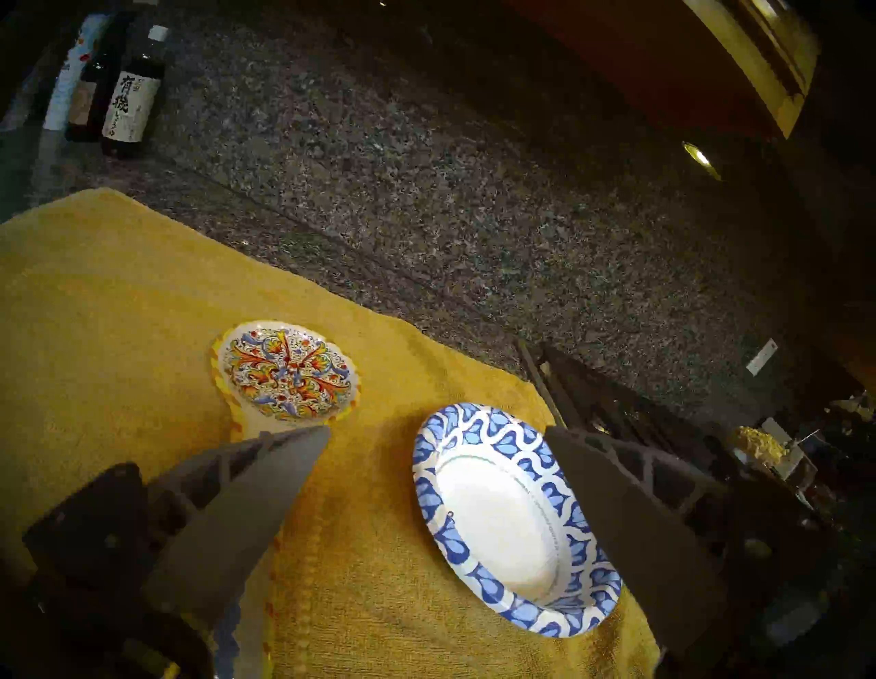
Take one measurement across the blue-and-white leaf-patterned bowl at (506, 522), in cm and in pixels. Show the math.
Real size ≈ 16.7 cm
Edges: (444, 408), (569, 636)
Size in the image = √((569 − 444)² + (636 − 408)²) = 260 px
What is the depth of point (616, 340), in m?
0.727
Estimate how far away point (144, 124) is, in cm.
38.8
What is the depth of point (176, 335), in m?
0.223
